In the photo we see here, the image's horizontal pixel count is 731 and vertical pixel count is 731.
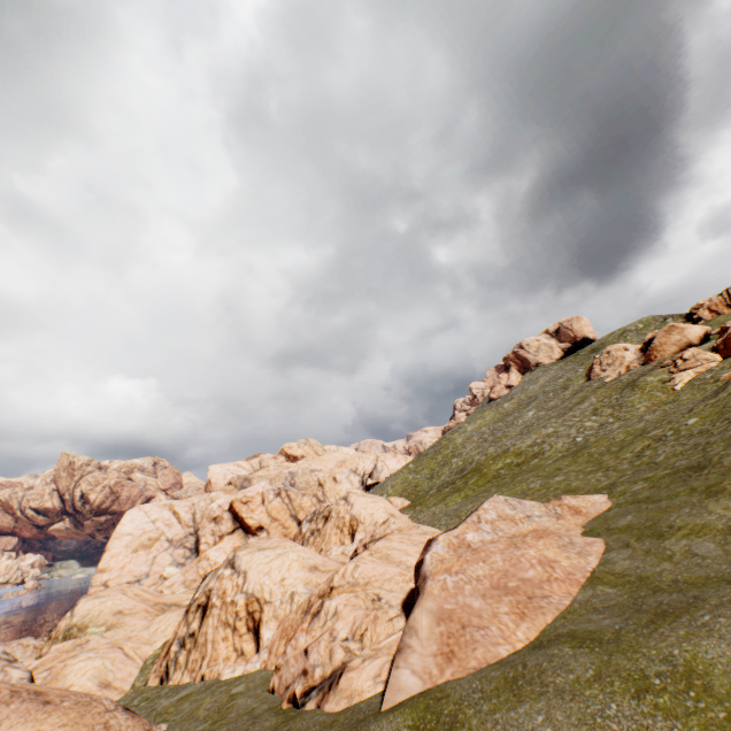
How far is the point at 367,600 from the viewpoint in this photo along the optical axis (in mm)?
14679

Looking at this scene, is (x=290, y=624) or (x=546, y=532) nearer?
(x=546, y=532)

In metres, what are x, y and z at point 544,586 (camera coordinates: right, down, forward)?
(5.16, 6.43, 10.60)

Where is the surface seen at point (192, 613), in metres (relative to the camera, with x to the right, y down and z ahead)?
(-10.84, 15.61, 23.01)

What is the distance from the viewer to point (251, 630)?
1986 centimetres

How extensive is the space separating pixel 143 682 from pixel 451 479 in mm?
48333

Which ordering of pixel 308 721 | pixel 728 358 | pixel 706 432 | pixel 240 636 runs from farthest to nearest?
1. pixel 728 358
2. pixel 706 432
3. pixel 240 636
4. pixel 308 721

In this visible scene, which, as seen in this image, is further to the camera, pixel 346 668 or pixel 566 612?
pixel 346 668

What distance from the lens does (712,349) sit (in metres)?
52.8

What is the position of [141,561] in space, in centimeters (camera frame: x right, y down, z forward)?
(-4463, 3938, 7331)

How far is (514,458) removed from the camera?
50.3 m

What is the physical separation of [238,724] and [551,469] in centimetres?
2934

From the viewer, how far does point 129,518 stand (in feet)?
257

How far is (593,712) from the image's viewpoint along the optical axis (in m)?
4.81

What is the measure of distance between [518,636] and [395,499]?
184ft

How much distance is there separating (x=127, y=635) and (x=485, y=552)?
99.8ft

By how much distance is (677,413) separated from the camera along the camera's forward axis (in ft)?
103

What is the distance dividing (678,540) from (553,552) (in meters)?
3.44

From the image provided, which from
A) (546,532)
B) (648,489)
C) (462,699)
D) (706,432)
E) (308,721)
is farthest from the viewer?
(706,432)

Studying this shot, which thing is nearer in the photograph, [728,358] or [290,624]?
[290,624]

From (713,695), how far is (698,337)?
72384 mm

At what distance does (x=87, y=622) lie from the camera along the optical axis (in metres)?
33.5

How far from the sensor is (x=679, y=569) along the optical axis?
886 cm
